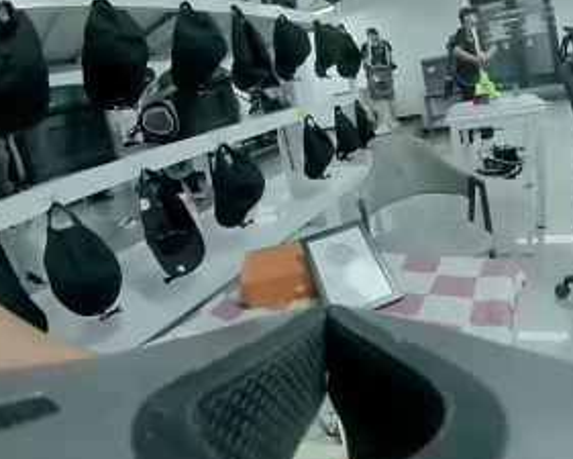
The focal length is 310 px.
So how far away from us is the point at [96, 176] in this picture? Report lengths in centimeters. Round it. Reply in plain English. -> The range from the camera to the point at [96, 176] is 63 centimeters.
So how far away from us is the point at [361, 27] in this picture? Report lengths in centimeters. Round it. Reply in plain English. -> The range from the camera to the point at [361, 27] is 395 centimeters.
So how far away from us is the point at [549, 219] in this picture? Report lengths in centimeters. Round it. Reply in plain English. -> The range from the camera to the point at [549, 219] is 159 centimeters.
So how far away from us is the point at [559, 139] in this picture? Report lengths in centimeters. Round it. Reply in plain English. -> The range from the camera to the point at [559, 139] is 263 centimeters.
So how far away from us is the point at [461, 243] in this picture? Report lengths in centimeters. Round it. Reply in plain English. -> The range from the camera to the point at [461, 243] is 102 centimeters.
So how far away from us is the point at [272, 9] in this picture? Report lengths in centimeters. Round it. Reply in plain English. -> The range from the camera to the point at [272, 9] is 97 centimeters.
